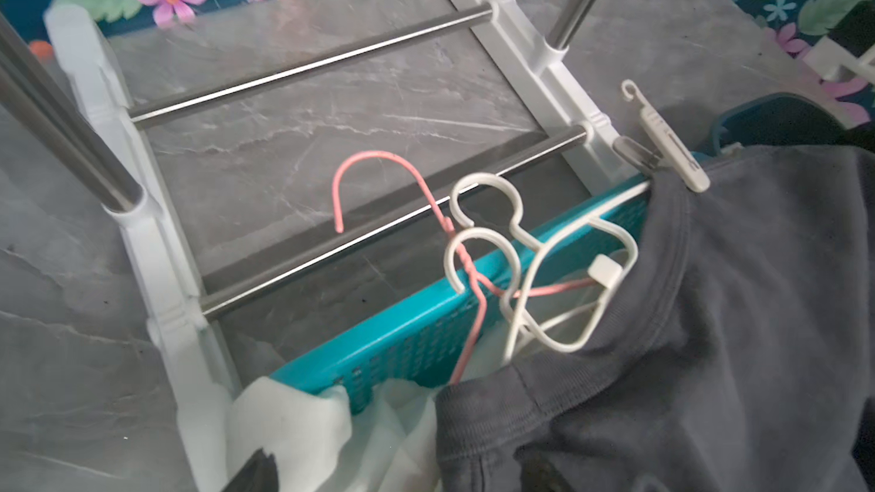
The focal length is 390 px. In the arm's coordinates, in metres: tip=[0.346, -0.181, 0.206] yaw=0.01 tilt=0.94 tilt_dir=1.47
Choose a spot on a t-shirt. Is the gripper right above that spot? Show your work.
T-shirt: at (760, 421)
Going straight down, the gripper lands at: (375, 466)
Error right in the image ~ 0.165 m
Error up in the image ~ 0.015 m
Image right, in the arm's axes = (cos(yaw), sin(yaw)) = (cos(0.01), sin(0.01)) = (1.000, 0.010)
Image up, in the arm's axes = (-sin(yaw), cos(yaw)) = (-0.010, 1.000)
Move = error right * image right + error up * image up = 0.165 * (1.000, 0.010) + 0.015 * (-0.010, 1.000) = (0.165, 0.017) m
Goal = tip + move = (0.346, -0.181) + (0.165, 0.017) = (0.511, -0.164) m
Distance to move = sqrt(0.165**2 + 0.017**2) = 0.166 m
Lined up (within 0.02 m)? 0.166 >= 0.02, so no
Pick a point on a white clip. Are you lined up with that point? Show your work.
White clip: at (674, 153)
Going straight down, the gripper lands at: (375, 466)
Error right in the image ~ 0.174 m
Error up in the image ~ 0.156 m
Image right, in the arm's axes = (cos(yaw), sin(yaw)) = (cos(0.01), sin(0.01)) = (1.000, 0.010)
Image up, in the arm's axes = (-sin(yaw), cos(yaw)) = (-0.010, 1.000)
Move = error right * image right + error up * image up = 0.174 * (1.000, 0.010) + 0.156 * (-0.010, 1.000) = (0.172, 0.158) m
Goal = tip + move = (0.346, -0.181) + (0.172, 0.158) = (0.518, -0.023) m
Distance to move = sqrt(0.172**2 + 0.158**2) = 0.234 m
Lined up (within 0.02 m)? 0.234 >= 0.02, so no
